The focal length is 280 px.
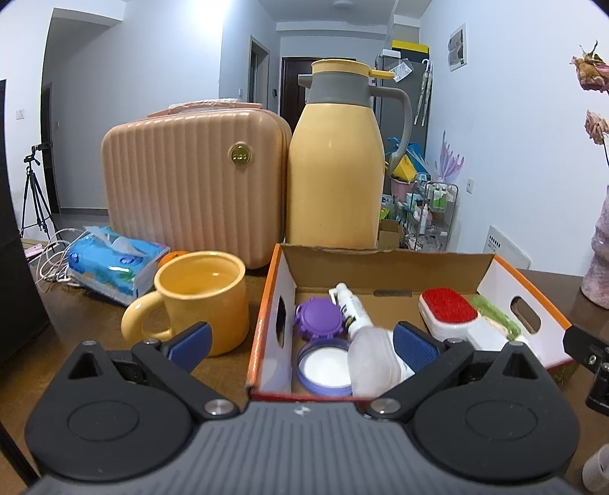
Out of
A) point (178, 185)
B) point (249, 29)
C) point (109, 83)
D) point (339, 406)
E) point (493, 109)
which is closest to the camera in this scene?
point (339, 406)

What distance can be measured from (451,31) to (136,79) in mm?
3056

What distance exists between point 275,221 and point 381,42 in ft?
15.10

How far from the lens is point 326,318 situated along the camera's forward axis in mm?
299

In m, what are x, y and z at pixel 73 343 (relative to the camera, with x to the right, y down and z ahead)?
(-0.282, 0.110, 0.252)

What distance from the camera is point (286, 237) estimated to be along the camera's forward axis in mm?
421

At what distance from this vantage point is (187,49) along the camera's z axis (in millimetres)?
2054

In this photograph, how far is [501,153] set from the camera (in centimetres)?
115.1

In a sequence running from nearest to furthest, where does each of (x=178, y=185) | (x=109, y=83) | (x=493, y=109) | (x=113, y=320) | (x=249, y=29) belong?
(x=113, y=320) < (x=178, y=185) < (x=493, y=109) < (x=109, y=83) < (x=249, y=29)

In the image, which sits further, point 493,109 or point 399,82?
point 399,82

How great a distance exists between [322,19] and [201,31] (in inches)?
88.43

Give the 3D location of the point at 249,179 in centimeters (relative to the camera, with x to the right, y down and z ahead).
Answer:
(-7.0, -9.7, 36.0)

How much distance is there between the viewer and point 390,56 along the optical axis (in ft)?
7.42

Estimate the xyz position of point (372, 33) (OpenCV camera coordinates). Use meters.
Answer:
(1.060, -3.396, 3.311)

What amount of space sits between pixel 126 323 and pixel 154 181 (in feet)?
0.76

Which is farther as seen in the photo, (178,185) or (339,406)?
(178,185)

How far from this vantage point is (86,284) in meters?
0.32

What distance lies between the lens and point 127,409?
0.05 metres

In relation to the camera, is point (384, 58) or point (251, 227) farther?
point (384, 58)

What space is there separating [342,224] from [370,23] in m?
4.49

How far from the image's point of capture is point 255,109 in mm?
354

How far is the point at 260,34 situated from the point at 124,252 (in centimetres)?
386.8

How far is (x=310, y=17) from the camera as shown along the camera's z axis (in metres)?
3.15
